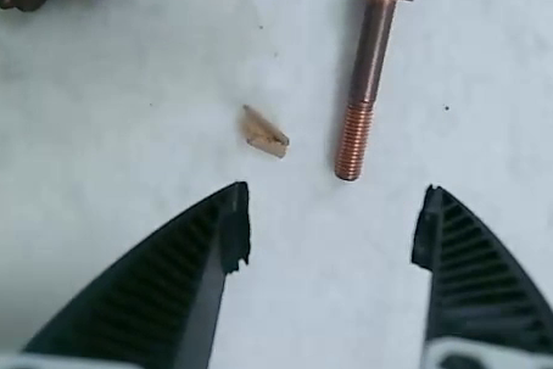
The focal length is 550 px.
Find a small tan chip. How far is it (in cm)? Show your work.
Pixel: (264, 132)
Edges: (241, 117), (284, 155)
Size in pixels = sqrt((284 - 241)**2 + (155 - 117)**2) = 57 px
Actual size ~ 2.1 cm
Distance from the camera = focal length * actual size / size in pixels = 550 * 2.1 / 57 = 20.3 cm
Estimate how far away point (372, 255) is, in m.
0.207
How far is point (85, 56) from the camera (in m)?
0.192
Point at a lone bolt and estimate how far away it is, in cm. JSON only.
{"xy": [372, 68], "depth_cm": 18.8}
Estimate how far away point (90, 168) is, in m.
0.197
